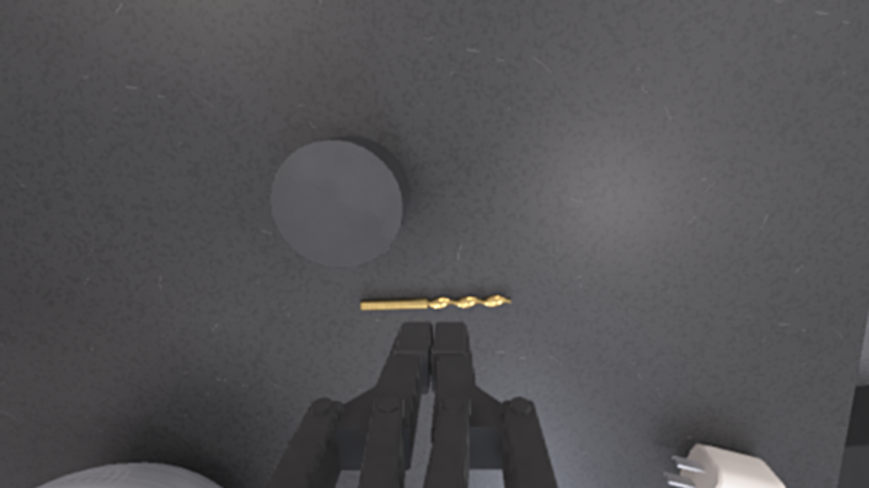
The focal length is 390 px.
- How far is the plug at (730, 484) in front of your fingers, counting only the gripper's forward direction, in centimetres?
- Around 5.8 centimetres forward.
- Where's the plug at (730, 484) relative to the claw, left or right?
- Looks like right.
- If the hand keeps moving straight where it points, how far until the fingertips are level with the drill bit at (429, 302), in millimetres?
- 76 millimetres forward.
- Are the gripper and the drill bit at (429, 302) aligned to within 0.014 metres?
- no
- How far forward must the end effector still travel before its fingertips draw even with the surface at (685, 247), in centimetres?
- Roughly 8.1 centimetres.
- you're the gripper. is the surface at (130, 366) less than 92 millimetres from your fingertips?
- no
